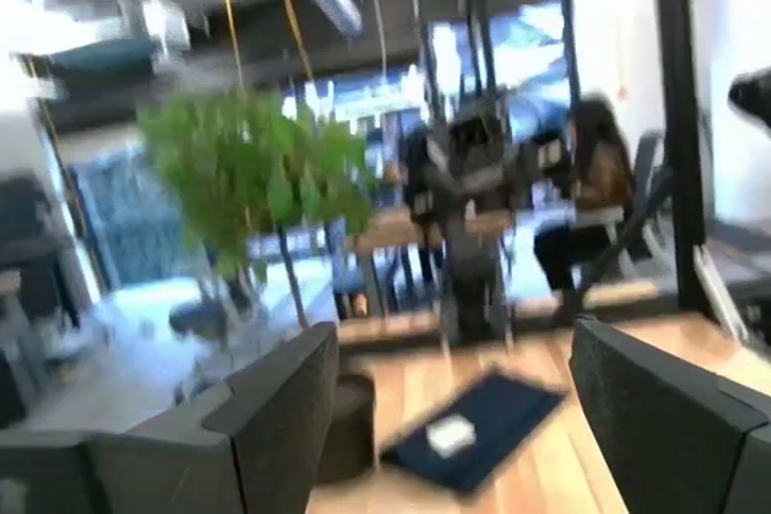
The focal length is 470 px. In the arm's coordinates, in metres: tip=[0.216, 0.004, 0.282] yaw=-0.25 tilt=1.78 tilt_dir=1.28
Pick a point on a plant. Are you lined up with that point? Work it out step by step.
Plant: pixel (250, 167)
Spot straight below the gripper: below the picture
Error right in the picture ≈ -0.135 m
Error up in the picture ≈ 0.307 m
Picture right, in the arm's axes = (cos(yaw), sin(yaw)) = (cos(-0.25), sin(-0.25)) = (0.969, -0.247)
Picture up, in the arm's axes = (-sin(yaw), cos(yaw)) = (0.247, 0.969)
Move = error right × picture right + error up × picture up = -0.135 × (0.969, -0.247) + 0.307 × (0.247, 0.969) = (-0.055, 0.331) m
Target = tip + move = (0.216, 0.004) + (-0.055, 0.331) = (0.161, 0.335) m
Length of the move = √((-0.055)² + 0.331²) = 0.336 m
Lined up (within 0.02 m)? 0.336 ≥ 0.02, so no
